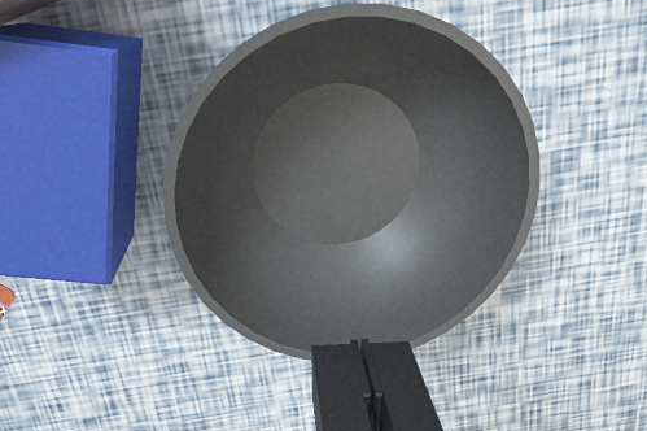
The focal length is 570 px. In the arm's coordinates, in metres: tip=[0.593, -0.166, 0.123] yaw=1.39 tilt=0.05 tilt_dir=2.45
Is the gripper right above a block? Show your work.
Block: pixel (56, 149)
Going straight down, the gripper lands at: (318, 229)
Gap right in the image ≈ -0.070 m
Gap up in the image ≈ 0.040 m
Image right, in the arm's axes = (cos(yaw), sin(yaw)) = (cos(1.39), sin(1.39)) = (0.180, 0.984)
Image up, in the arm's axes = (-sin(yaw), cos(yaw)) = (-0.984, 0.180)
Move = gap right * image right + gap up * image up = -0.070 * (0.180, 0.984) + 0.040 * (-0.984, 0.180) = (-0.052, -0.062) m
Target = tip + move = (0.593, -0.166) + (-0.052, -0.062) = (0.541, -0.228) m
Distance to move = sqrt((-0.052)^2 + (-0.062)^2) = 0.081 m
Lined up (within 0.02 m)? 0.081 >= 0.02, so no
